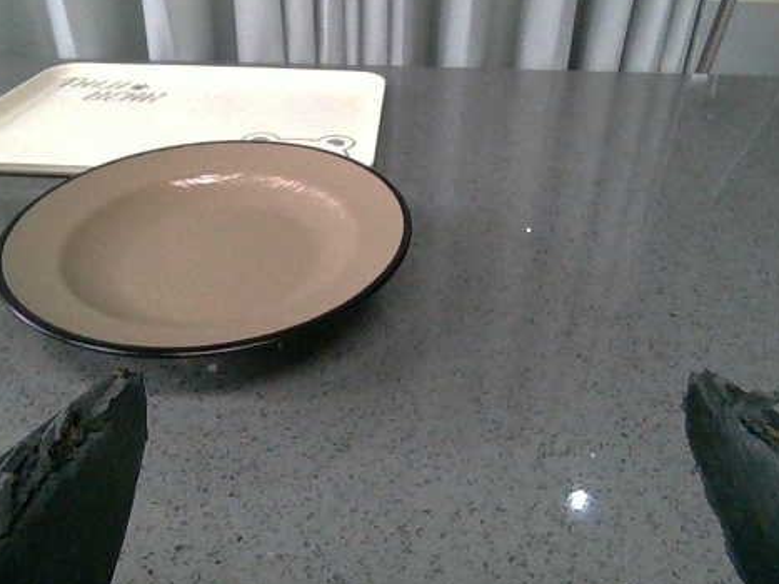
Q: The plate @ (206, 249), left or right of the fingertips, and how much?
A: 3.7 in left
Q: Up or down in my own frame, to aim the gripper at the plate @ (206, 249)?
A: down
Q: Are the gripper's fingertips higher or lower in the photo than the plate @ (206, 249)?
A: lower
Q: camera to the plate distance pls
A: 15.9 in
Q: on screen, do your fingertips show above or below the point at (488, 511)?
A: above
